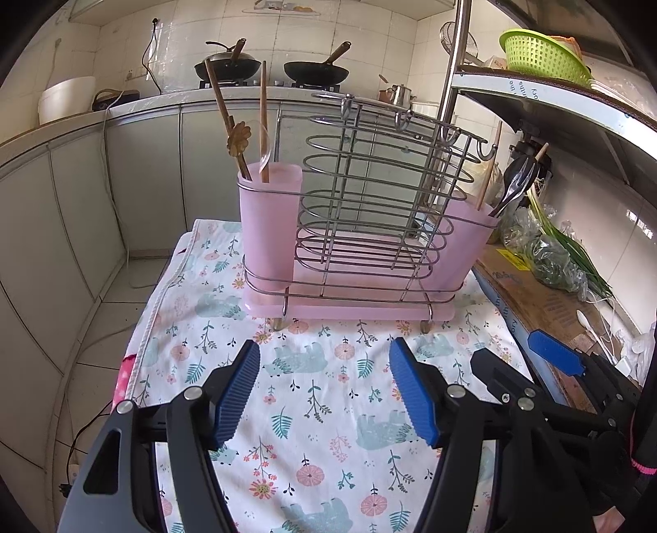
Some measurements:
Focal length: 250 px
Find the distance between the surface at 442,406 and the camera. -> 0.071 m.
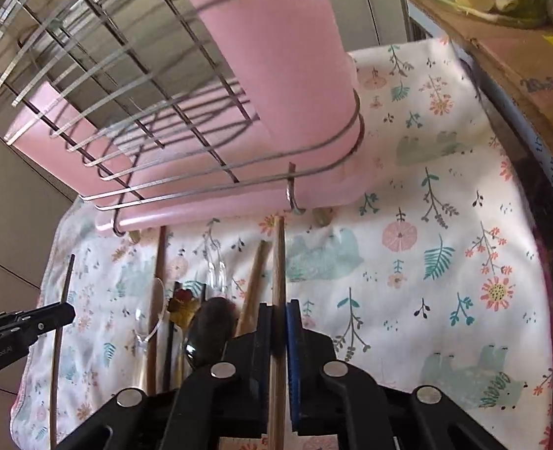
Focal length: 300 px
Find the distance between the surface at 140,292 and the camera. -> 0.244 m.
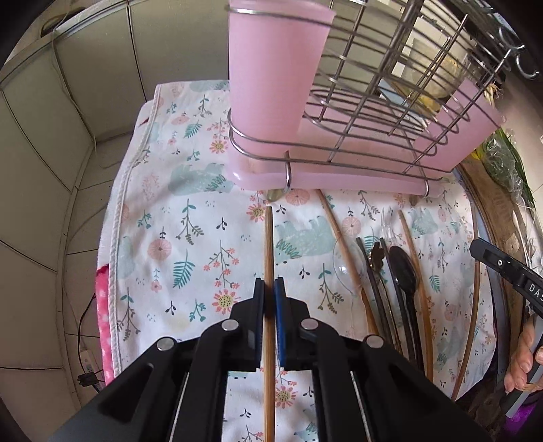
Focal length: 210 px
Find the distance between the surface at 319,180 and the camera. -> 0.185 m.
